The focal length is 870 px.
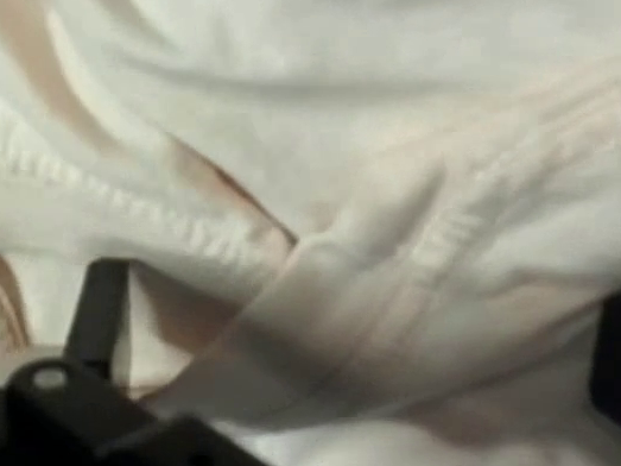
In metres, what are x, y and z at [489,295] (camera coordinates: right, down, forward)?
(0.029, 0.010, 0.148)

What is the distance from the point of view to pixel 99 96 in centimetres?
14.9

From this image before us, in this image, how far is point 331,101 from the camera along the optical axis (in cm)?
14.2

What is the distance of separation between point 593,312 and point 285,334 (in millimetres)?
51

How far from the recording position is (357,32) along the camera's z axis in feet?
0.448

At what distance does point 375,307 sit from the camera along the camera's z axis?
14.9cm

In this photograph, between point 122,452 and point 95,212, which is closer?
point 122,452

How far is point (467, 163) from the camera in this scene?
14.2 cm

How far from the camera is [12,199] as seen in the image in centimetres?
15.3

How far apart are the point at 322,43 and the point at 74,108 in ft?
0.149

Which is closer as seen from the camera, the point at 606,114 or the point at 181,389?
the point at 606,114

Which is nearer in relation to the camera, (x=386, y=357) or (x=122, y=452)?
(x=122, y=452)

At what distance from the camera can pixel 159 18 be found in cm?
14.1

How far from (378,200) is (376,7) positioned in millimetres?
31

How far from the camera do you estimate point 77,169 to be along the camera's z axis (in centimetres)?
15.0

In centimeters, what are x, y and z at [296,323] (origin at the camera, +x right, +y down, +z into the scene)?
(-0.3, 1.6, 15.1)

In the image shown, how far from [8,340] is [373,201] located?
0.259 ft
